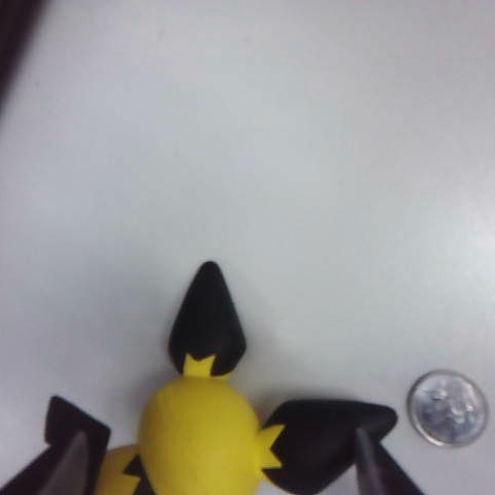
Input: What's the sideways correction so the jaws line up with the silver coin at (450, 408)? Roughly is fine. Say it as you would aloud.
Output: right five centimetres
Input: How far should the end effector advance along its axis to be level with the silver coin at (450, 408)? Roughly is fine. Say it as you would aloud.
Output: two centimetres
